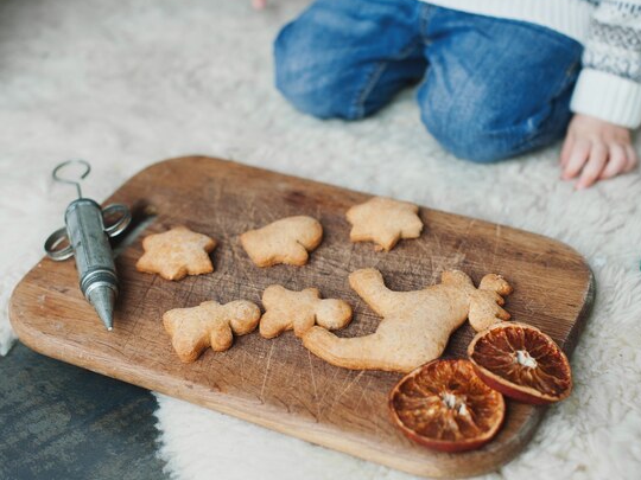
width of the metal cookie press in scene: 0.060 m.
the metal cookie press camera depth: 0.822 m.
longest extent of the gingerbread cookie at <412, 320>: 0.133 m.
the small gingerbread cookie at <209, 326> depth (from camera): 0.776 m.
